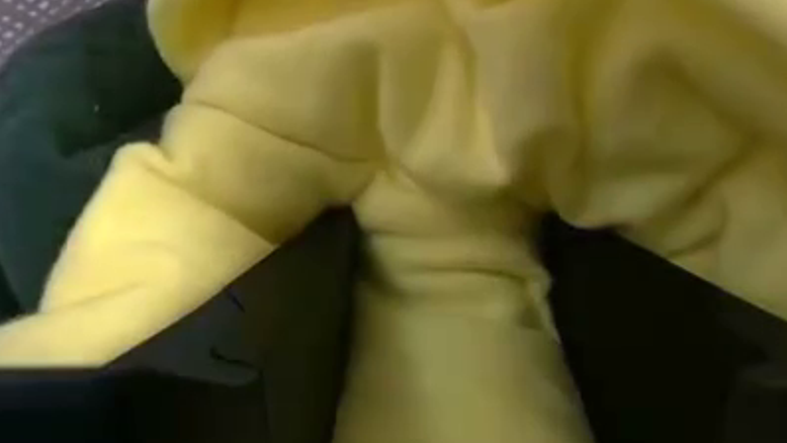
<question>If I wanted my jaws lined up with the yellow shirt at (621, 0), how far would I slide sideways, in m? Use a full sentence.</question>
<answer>For the fingers to line up with the yellow shirt at (621, 0), the hand should shift 0.02 metres to the right.</answer>
